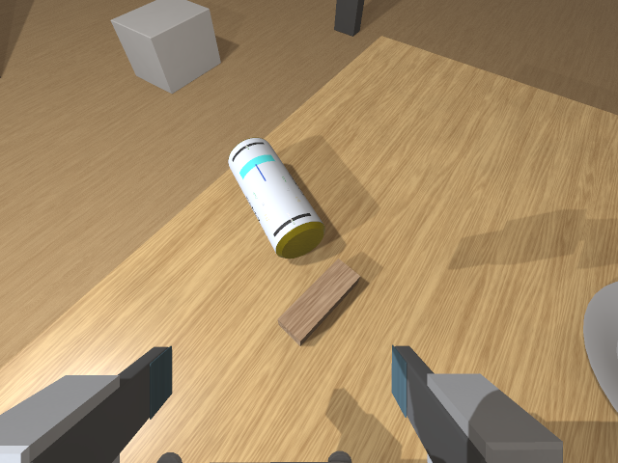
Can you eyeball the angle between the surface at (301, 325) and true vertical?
About 90 deg.

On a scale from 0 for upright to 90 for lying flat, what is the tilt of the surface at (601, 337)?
About 70 deg.

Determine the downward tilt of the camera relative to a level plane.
About 57 deg.

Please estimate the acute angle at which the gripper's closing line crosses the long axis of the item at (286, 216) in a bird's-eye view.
About 62 deg.

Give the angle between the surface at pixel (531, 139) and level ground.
About 0 deg.

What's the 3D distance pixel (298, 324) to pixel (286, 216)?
About 9 cm.

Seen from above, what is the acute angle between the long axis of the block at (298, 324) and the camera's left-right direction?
About 47 deg.

